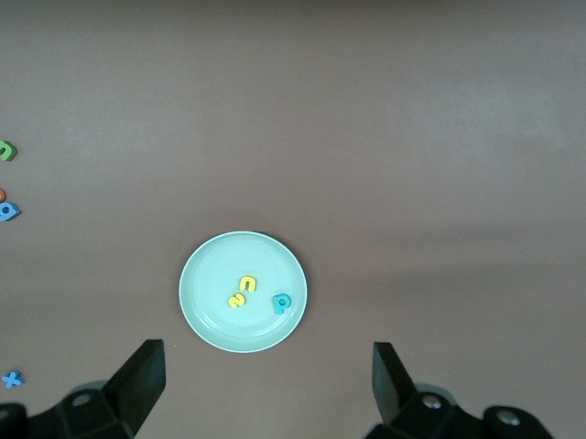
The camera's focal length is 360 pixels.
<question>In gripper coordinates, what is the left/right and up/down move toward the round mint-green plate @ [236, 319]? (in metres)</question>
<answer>left 0.080 metres, down 0.147 metres</answer>
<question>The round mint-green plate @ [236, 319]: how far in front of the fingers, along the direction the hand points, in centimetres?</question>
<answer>~39.7 centimetres</answer>
